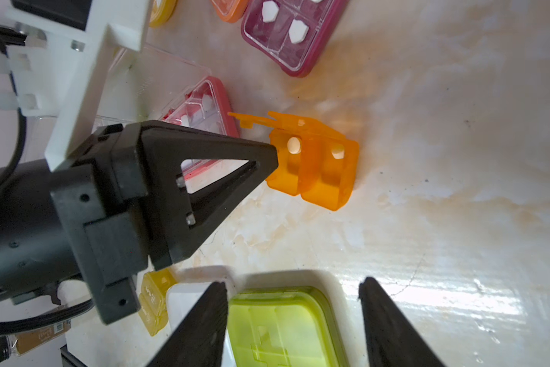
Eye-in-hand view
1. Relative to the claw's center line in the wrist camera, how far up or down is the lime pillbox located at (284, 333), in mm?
104 down
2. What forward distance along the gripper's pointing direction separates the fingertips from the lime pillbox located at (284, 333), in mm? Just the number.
49
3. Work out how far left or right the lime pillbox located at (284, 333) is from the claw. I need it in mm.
8 to the left
